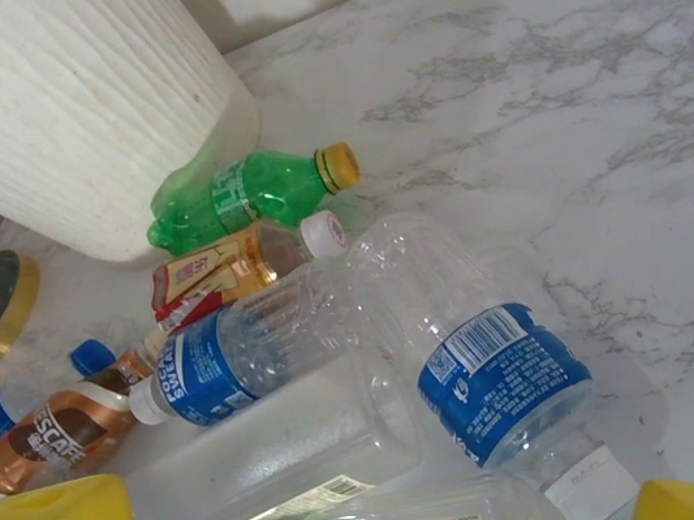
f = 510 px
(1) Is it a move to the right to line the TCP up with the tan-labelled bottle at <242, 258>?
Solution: no
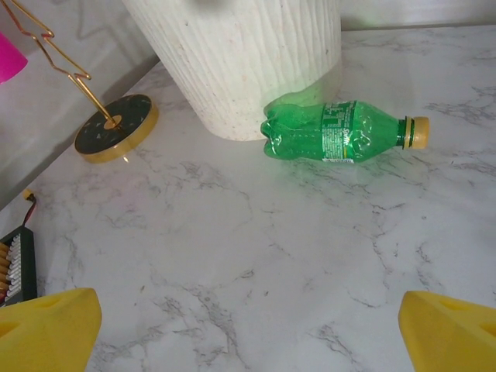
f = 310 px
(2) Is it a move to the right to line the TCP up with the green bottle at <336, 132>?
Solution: yes
